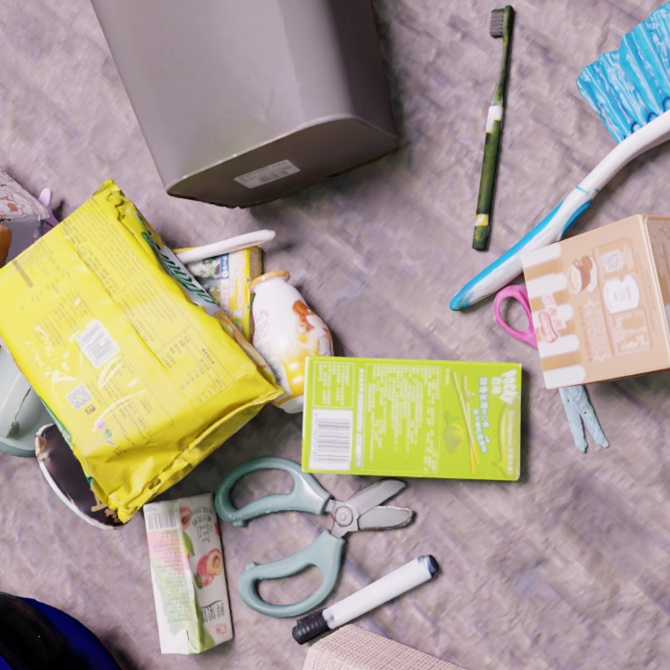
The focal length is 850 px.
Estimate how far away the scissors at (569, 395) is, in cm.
61.1
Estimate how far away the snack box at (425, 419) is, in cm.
61.9
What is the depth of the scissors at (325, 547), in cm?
68.0
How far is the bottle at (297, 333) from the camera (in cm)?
67.2
